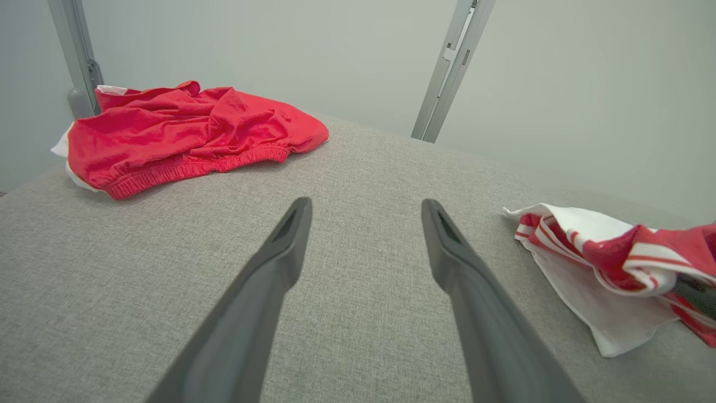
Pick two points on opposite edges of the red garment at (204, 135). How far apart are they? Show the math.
True size ≈ 25.5 cm
Edges: (69, 148), (322, 124)
Size in pixels = sqrt((322 - 69)^2 + (148 - 124)^2) = 254 px
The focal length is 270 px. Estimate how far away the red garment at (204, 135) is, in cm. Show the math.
Depth = focal length * true size / size in pixels = 270 * 25.5 / 254 = 27.1 cm
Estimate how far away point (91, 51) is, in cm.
76.9
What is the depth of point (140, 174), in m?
0.225
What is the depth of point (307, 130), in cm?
34.1
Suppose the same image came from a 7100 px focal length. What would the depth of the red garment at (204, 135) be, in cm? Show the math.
Depth = focal length * true size / size in pixels = 7100 * 25.5 / 254 = 712.8 cm
